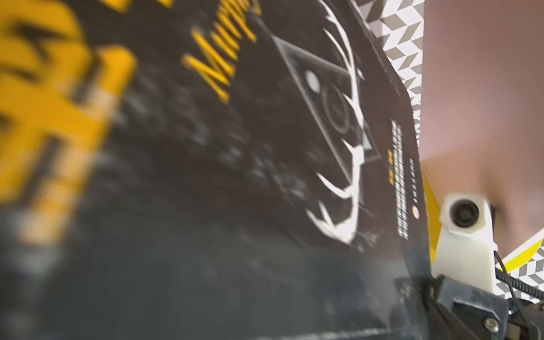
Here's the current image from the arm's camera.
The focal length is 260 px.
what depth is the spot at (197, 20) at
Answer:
It's roughly 6.2 cm from the lens.
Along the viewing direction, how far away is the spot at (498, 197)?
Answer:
It's about 19.3 cm away.
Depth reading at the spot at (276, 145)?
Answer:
Somewhere near 6.7 cm.
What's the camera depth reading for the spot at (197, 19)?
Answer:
6.2 cm or so.
